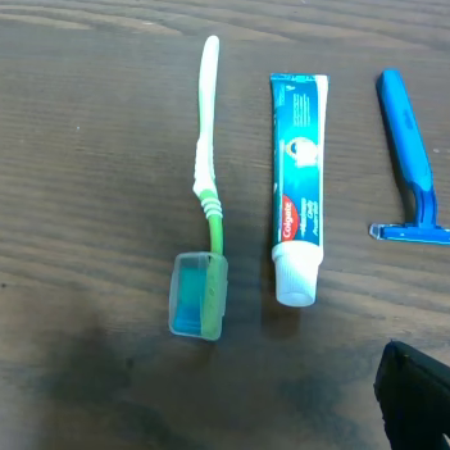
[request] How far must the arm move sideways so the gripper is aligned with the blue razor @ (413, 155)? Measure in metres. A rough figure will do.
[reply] I'd say 0.12 metres right.
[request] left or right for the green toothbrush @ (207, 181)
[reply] right
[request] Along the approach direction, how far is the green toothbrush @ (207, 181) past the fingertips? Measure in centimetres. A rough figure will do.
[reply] Around 13 centimetres to go.
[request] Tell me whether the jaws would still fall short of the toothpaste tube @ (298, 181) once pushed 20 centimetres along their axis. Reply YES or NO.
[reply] NO
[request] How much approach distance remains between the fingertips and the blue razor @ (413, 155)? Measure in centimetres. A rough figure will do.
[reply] Estimated 13 centimetres.
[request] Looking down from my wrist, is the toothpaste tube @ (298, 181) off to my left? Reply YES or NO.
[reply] NO
